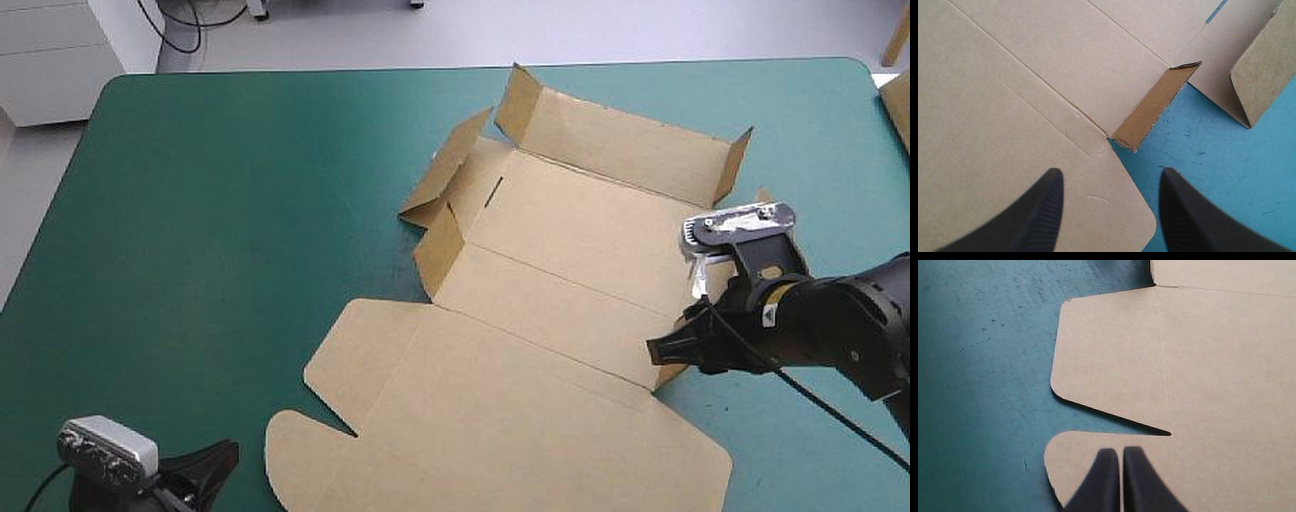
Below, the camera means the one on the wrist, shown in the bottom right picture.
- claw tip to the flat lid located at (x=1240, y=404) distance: 8.8 inches.
